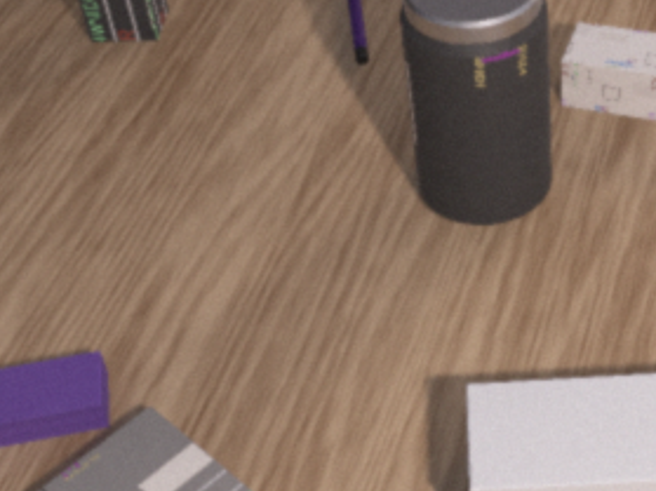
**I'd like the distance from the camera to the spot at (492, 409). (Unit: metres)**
0.714

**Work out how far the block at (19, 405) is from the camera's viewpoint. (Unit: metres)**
0.799

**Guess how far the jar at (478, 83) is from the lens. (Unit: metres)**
0.793

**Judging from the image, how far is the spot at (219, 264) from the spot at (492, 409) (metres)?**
0.236

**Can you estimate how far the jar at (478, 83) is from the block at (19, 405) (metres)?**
0.304

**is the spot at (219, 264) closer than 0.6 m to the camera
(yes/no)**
no

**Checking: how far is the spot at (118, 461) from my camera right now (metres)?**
0.766

